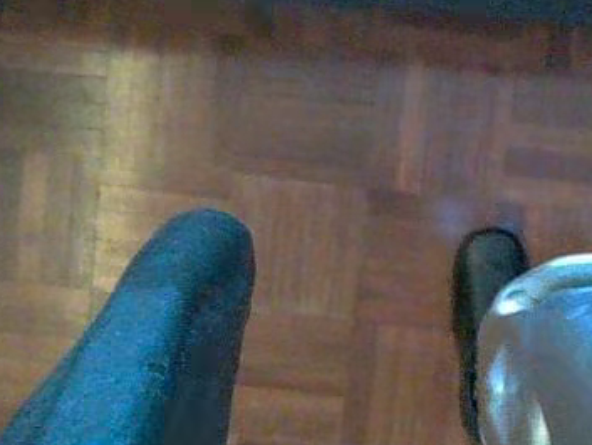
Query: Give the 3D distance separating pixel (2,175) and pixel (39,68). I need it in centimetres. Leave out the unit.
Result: 11.0
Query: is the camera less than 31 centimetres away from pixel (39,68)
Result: no
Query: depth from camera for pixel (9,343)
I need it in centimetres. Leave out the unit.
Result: 71.3
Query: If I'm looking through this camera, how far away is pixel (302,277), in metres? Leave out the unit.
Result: 0.661
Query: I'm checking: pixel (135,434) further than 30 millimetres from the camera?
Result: yes
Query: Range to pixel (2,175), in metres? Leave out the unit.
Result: 0.695
